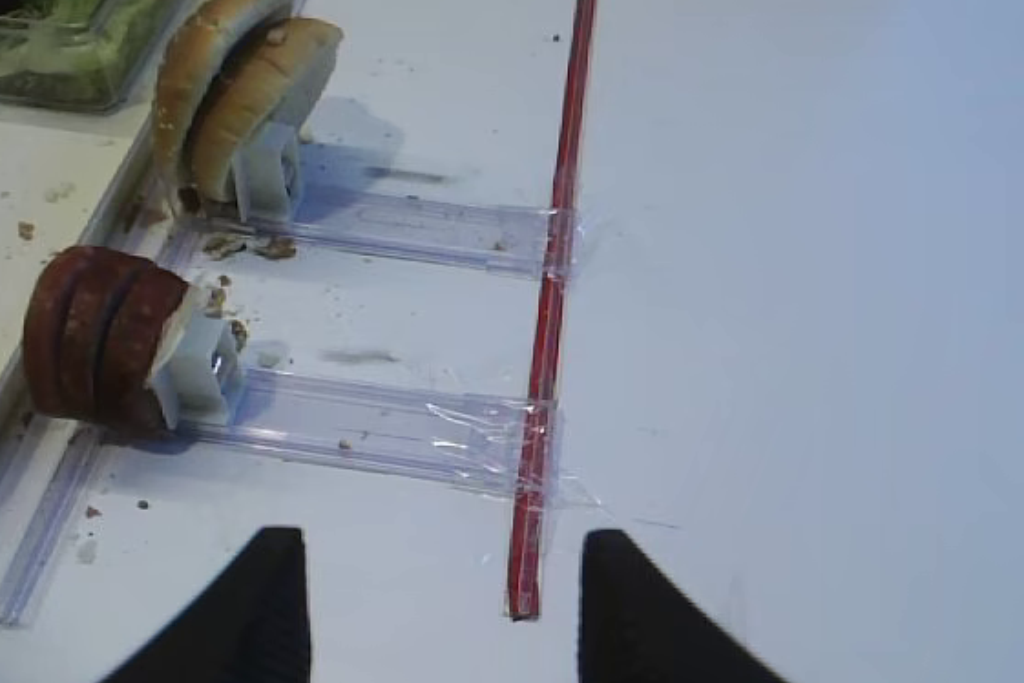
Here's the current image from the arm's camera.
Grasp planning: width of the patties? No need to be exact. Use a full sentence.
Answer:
The estimated width of the patties is 47 mm.
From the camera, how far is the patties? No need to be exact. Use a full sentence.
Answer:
The patties appear at a camera distance of 293 mm.
